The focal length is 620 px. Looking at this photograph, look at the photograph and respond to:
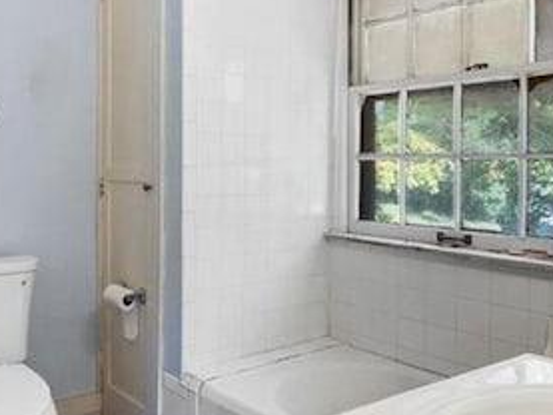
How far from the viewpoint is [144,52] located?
88.4 inches

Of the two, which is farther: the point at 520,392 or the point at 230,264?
the point at 230,264

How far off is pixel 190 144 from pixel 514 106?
1082 mm

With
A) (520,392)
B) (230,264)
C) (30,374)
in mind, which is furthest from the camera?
(230,264)

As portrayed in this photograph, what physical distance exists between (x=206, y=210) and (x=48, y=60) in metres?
0.90

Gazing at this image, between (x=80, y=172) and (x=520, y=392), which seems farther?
(x=80, y=172)

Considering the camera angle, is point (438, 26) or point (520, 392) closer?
point (520, 392)

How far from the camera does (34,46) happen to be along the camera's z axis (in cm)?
229

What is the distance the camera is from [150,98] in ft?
7.28

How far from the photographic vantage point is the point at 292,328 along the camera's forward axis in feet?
8.33

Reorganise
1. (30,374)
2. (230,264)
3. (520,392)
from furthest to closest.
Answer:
1. (230,264)
2. (30,374)
3. (520,392)

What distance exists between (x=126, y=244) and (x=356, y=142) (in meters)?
1.03

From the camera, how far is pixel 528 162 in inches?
85.8

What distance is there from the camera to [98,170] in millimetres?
2514

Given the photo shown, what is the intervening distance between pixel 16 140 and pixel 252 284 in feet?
3.52

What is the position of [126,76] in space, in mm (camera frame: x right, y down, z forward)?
(-597, -519, 2352)

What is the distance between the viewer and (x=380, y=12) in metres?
2.52

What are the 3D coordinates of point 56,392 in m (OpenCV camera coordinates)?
(-0.91, 0.76, 2.47)

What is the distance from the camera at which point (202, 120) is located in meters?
2.18

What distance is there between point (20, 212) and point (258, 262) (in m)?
0.95

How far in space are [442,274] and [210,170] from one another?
0.88 metres

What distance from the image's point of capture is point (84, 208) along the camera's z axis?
8.20ft

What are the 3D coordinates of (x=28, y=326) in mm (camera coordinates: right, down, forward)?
(-971, 465, 2307)
